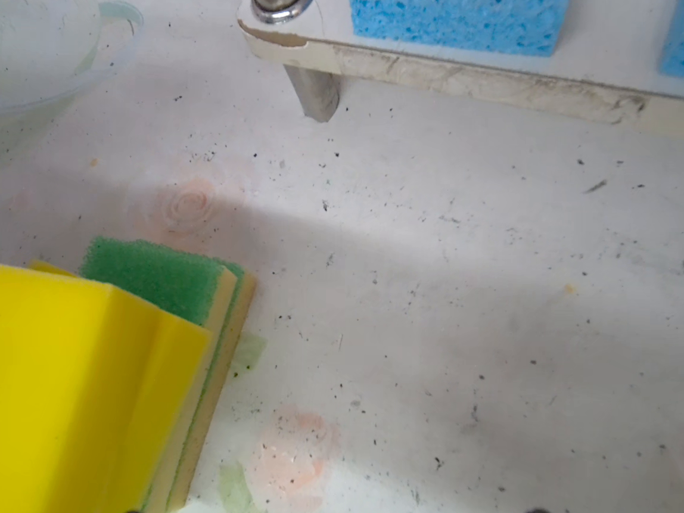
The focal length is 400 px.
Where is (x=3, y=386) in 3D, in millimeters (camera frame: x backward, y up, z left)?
(-104, -33, 92)

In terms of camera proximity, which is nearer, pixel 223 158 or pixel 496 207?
pixel 496 207

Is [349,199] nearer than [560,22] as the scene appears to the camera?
No

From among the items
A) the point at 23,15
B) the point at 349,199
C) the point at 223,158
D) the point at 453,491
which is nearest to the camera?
the point at 453,491

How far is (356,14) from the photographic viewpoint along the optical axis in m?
0.17

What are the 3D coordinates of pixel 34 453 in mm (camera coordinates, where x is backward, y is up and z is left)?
(-98, -48, 80)

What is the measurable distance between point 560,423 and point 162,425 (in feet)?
0.52

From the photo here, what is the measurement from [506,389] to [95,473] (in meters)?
0.16

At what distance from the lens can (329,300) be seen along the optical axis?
0.21 metres

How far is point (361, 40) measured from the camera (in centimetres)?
17.4

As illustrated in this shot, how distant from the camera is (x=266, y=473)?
0.597 feet

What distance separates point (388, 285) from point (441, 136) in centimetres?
8.4

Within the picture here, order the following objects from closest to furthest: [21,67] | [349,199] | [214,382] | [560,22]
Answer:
[560,22]
[214,382]
[349,199]
[21,67]

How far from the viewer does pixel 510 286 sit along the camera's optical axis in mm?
190

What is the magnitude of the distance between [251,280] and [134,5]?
248mm

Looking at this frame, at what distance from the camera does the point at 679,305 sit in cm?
17.3

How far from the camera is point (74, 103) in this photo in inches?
12.03

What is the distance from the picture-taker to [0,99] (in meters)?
0.33

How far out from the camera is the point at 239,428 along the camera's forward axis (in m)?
0.19

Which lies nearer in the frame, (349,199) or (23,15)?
(349,199)

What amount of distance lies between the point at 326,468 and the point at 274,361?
5.5 centimetres

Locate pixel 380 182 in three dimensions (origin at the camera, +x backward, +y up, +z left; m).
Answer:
(-0.225, 0.036, -0.021)

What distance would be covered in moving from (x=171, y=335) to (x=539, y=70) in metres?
0.15
